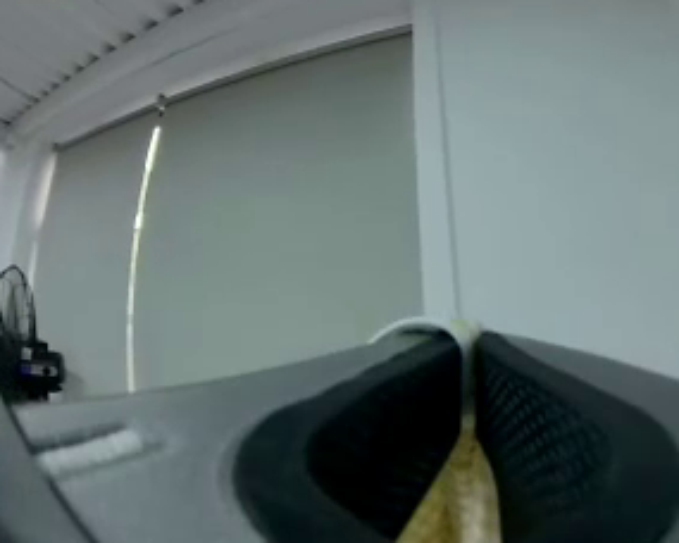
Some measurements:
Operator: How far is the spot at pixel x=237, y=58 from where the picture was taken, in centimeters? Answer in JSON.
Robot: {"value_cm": 190}
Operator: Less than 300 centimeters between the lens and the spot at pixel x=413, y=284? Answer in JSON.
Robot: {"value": true}
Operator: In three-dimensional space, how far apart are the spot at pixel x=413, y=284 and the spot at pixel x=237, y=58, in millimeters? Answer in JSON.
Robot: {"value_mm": 1622}
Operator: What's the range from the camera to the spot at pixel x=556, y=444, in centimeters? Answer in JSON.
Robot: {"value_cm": 7}
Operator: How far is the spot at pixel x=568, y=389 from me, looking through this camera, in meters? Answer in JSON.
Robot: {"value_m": 0.07}
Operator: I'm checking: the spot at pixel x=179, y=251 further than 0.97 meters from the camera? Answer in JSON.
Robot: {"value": true}
